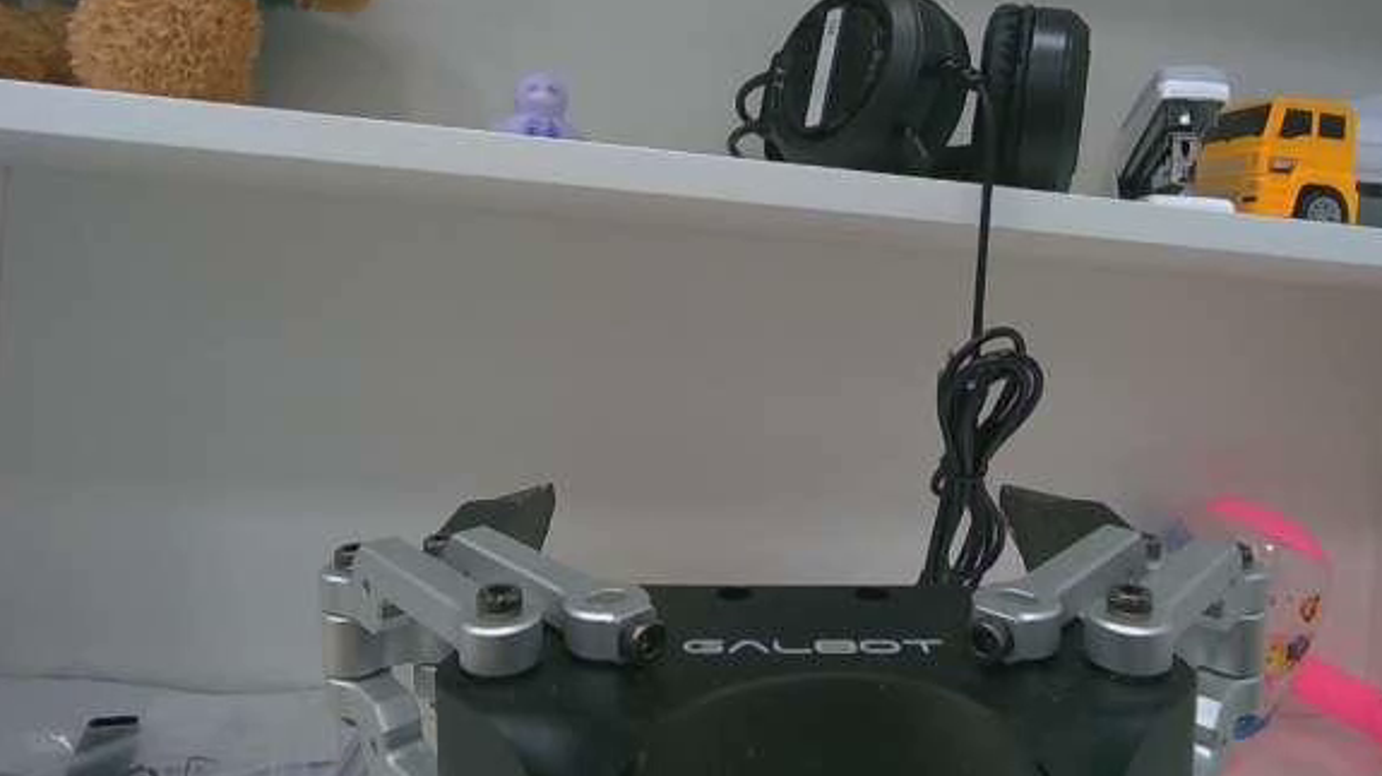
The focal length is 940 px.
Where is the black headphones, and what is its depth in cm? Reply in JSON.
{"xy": [871, 78], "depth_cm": 42.3}
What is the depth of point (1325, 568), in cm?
60.8
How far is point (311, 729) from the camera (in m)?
0.52
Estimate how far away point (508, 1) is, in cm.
59.8
